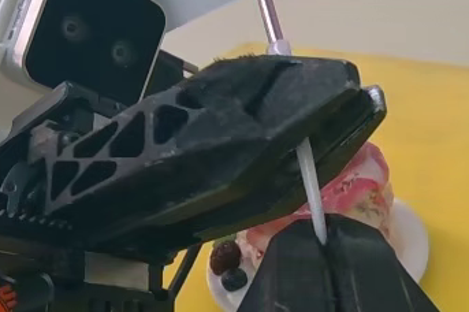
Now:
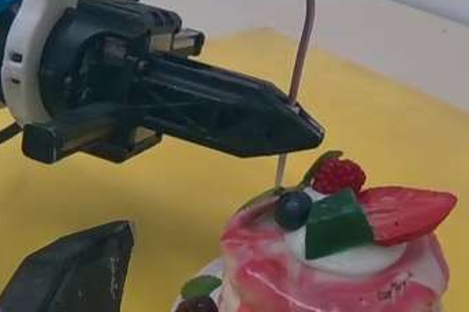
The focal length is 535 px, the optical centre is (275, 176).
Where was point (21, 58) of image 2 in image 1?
moved
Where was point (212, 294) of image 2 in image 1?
[237, 242]
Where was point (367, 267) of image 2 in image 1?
hidden
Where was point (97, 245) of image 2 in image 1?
on the gripper
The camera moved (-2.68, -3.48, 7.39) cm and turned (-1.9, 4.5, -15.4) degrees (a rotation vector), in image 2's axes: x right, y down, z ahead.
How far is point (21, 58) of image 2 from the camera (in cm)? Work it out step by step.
In image 1: it moved, so can't triangulate
Depth by eye ≈ 21.0 cm
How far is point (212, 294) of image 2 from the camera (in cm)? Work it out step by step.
In image 1: (237, 242)
Lens distortion: small
With the camera's turn undone = (237, 242) rotated by (1.9, -4.5, 15.4) degrees = (181, 207)
Disparity in y = 207 - 294 = -87 px
Pixels from centre = 207 - 176 = 31 px
Depth = (focal length * move down - pixels from centre * move ahead) / disparity = (535 * (-3.48) - 31 * 7.39) / (-87) = (-1861.8 - 229.09) / (-87) = -2090.89 / (-87) = 24.0 cm
